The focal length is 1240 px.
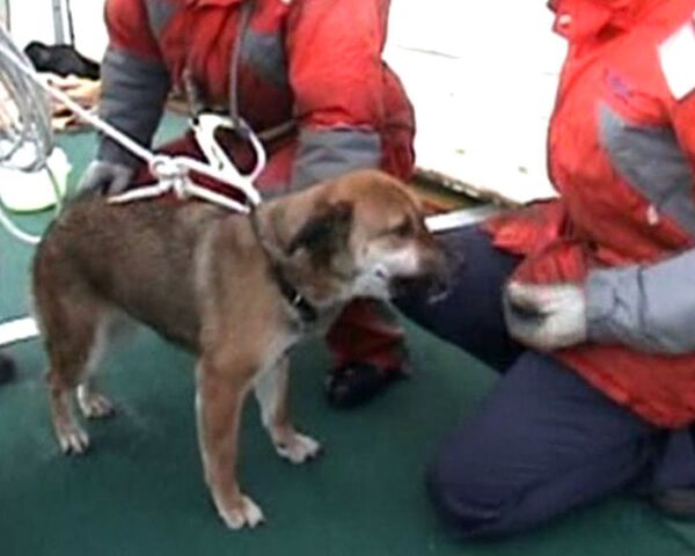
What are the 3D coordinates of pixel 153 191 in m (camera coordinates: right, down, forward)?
(-0.30, -0.13, 1.90)

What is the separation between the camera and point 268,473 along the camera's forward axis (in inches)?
77.1

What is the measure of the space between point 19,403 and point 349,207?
826 mm

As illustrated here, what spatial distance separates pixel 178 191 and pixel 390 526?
59 cm

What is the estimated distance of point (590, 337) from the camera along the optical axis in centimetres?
168

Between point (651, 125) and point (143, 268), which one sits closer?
point (651, 125)

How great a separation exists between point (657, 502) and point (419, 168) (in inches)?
46.7

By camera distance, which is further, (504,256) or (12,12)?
(12,12)

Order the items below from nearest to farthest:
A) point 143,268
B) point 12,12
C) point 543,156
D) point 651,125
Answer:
point 651,125, point 143,268, point 543,156, point 12,12

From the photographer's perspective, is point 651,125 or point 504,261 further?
point 504,261

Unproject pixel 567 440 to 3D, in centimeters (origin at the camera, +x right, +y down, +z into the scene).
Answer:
(31, 23, 177)

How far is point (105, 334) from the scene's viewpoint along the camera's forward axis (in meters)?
1.95

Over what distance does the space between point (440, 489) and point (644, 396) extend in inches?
12.6

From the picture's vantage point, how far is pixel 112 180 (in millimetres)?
2137

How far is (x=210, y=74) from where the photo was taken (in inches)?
78.0

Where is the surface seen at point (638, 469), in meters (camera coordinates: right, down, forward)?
(0.43, 0.28, 1.83)

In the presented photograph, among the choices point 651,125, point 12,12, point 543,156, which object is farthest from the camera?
point 12,12

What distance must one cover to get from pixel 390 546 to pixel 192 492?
1.07 ft

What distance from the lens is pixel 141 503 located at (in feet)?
6.18

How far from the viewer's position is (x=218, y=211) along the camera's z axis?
1.87 metres

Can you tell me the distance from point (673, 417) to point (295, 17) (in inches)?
31.4

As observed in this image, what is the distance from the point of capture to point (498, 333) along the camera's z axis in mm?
2043

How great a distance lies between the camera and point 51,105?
208 cm
